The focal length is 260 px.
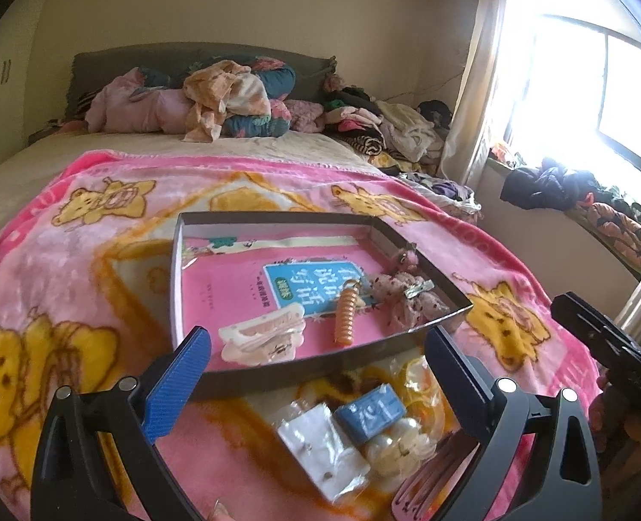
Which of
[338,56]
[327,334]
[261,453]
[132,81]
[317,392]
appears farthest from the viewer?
[338,56]

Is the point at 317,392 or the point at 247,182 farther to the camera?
the point at 247,182

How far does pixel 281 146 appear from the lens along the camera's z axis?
1.011 m

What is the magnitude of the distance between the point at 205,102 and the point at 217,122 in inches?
4.45

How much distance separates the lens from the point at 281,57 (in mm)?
1586

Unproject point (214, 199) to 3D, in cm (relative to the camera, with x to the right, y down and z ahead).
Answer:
(-18.7, -10.7, 43.1)

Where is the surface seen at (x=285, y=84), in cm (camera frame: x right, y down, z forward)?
(-18.0, -93.6, 116.5)

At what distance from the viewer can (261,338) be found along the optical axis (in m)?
0.187

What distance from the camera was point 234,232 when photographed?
339 millimetres

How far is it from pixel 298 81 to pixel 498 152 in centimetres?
160.6

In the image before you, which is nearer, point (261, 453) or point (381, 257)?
point (261, 453)

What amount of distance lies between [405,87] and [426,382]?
105.45 inches

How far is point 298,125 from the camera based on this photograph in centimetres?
148.6

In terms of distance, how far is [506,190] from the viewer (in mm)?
1425

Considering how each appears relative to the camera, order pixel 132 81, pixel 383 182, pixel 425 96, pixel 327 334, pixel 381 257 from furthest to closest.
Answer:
pixel 425 96 → pixel 132 81 → pixel 383 182 → pixel 381 257 → pixel 327 334

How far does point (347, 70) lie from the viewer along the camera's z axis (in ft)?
6.101

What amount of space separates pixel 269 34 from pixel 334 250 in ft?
7.113

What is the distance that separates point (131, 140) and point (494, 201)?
2.138 metres

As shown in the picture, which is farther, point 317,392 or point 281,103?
point 281,103

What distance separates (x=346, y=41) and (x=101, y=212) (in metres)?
2.356

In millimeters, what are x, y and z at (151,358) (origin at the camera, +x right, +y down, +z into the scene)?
(-135, 79, 169)

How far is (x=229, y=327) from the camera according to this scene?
0.187 m

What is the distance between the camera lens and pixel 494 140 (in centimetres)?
152.8
